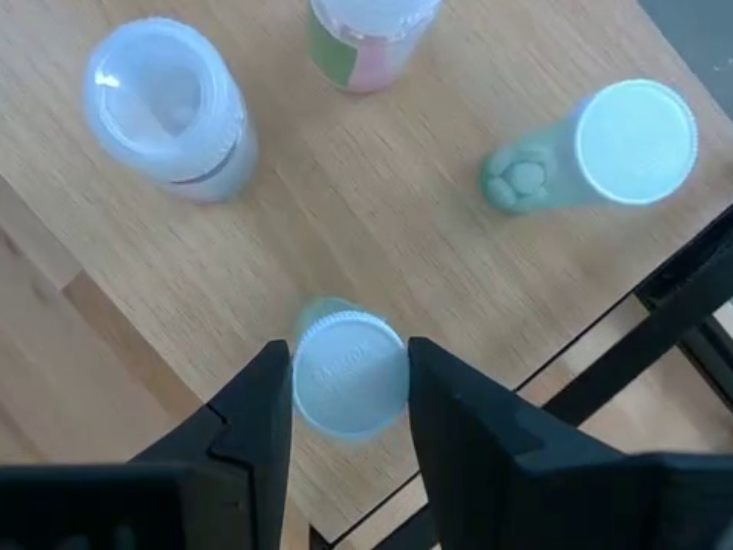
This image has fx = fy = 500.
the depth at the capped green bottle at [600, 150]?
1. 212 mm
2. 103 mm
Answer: 2
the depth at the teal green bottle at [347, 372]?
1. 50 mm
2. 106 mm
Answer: 2
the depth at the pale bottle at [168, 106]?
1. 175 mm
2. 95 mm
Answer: 2
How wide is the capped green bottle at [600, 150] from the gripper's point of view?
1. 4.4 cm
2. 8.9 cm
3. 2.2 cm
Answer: 3
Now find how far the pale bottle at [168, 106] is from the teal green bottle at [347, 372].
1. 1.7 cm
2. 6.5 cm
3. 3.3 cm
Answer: 2
